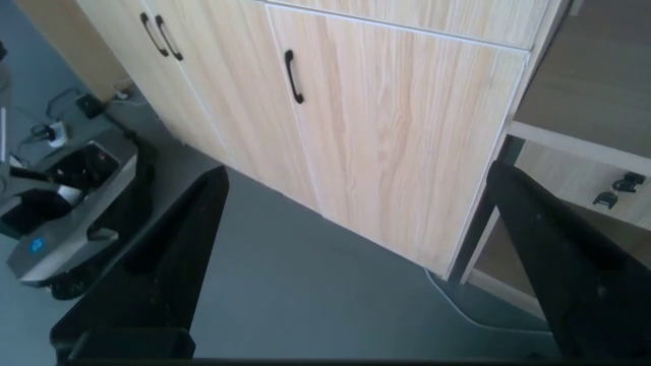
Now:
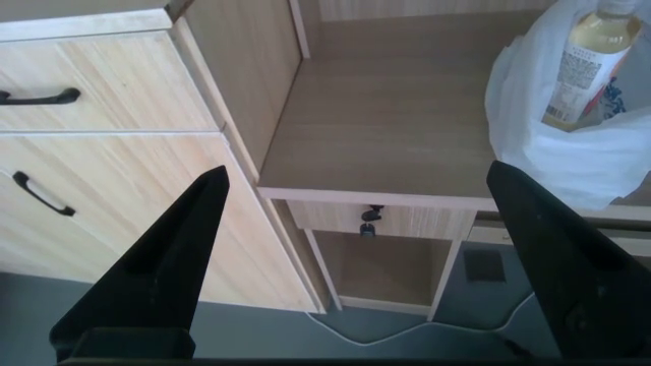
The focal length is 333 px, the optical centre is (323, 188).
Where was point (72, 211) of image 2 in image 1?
[302, 99]
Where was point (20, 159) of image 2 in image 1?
[303, 37]
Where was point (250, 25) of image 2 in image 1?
out of view
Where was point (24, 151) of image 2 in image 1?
[312, 31]
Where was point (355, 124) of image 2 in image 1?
[632, 91]
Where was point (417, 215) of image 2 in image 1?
out of view
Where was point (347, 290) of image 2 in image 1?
[484, 267]
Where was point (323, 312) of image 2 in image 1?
[445, 279]
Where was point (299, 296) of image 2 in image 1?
[442, 251]
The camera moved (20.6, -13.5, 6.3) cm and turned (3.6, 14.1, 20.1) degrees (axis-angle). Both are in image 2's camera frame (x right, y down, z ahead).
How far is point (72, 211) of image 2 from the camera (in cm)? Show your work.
In image 1: (302, 99)
Lens distortion: small
With the camera's turn undone = (302, 99) rotated by (-3.6, -14.1, -20.1) degrees = (192, 144)
Disparity in x = 192 − 72 = 120 px
Pixels from centre = 192 − 323 = -131 px
Depth = (focal length × move right − pixels from centre × move ahead) ÷ disparity = (333 × 20.6 − (-131) × 6.3) ÷ 120 = (6859.8 − (-825.3)) ÷ 120 = 7685.1 ÷ 120 = 64.0 cm
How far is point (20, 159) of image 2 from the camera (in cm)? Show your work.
In image 1: (303, 37)
Lens distortion: small
With the camera's turn undone = (303, 37) rotated by (-3.6, -14.1, -20.1) degrees = (171, 84)
Disparity in x = 171 − 20 = 151 px
Pixels from centre = 171 − 323 = -152 px
Depth = (focal length × move right − pixels from centre × move ahead) ÷ disparity = (333 × 20.6 − (-152) × 6.3) ÷ 151 = (6859.8 − (-957.6)) ÷ 151 = 7817.4 ÷ 151 = 51.8 cm
